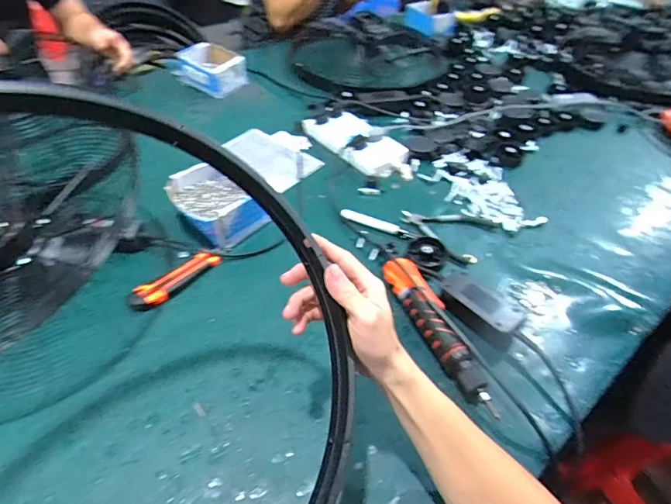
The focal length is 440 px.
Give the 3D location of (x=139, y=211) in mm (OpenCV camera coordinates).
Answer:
(-336, -70, 749)

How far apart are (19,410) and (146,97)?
84.6cm

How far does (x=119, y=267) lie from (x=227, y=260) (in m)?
0.162

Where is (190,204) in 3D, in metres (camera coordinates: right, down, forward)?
(-0.244, -0.081, 0.738)

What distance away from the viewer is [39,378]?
55.1 cm

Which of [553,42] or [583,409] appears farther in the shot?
[553,42]

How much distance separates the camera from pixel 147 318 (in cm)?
62.5

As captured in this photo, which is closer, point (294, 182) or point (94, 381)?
point (94, 381)

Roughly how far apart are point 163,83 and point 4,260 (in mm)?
677

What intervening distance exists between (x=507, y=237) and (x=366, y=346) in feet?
1.491

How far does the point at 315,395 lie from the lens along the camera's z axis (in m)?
0.543

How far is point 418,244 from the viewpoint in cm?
72.2

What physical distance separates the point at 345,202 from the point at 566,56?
112.0 centimetres

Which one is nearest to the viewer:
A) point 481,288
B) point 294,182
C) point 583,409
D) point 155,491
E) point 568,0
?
point 155,491

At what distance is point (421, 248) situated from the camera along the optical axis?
70.6 cm

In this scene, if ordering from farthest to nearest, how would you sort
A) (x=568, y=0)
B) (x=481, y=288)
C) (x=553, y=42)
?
(x=568, y=0), (x=553, y=42), (x=481, y=288)

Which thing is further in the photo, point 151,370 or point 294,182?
point 294,182

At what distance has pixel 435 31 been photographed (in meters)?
1.383

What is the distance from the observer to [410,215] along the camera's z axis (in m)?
0.792

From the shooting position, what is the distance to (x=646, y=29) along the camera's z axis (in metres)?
1.124

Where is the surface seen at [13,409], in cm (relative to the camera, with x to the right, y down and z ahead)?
(-38.6, 18.8, 52.4)

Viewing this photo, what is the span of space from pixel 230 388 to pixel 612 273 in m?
0.611

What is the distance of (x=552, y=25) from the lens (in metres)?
1.537
